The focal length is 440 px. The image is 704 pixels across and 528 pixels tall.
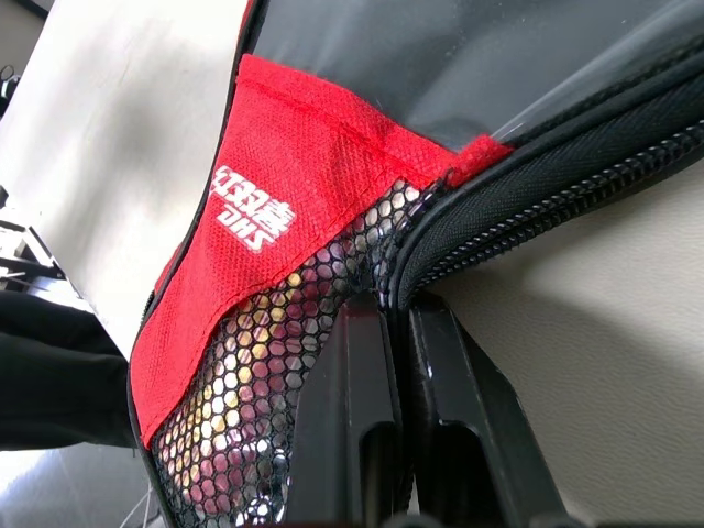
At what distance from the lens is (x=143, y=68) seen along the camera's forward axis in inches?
11.23

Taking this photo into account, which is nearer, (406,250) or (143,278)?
(406,250)

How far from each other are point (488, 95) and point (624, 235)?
0.04 metres

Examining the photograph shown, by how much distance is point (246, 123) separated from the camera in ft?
0.42

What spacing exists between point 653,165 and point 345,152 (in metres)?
0.06

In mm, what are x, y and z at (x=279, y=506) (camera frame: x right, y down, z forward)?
(-14, 50, 88)

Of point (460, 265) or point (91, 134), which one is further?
point (91, 134)

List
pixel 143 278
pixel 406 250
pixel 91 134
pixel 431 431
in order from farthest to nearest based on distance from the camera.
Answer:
pixel 91 134
pixel 143 278
pixel 406 250
pixel 431 431

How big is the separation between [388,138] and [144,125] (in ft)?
0.71

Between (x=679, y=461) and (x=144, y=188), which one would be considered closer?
(x=679, y=461)

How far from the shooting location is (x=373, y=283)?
91 mm

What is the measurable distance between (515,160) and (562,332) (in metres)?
0.04

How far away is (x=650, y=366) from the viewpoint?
3.14 inches

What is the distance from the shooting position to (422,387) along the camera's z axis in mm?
66

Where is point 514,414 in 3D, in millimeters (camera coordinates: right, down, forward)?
(24, 22, 62)

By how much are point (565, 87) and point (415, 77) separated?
3.7 centimetres

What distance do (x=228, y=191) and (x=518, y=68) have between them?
0.08 m

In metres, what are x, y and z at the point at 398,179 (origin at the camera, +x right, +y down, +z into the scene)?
(0.011, -0.017, 0.094)

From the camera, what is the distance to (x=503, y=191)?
76 mm

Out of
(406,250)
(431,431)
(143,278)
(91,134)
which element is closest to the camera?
(431,431)

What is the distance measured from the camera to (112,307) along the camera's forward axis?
0.23m

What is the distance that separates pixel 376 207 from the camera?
0.10 m

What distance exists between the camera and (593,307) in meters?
0.09
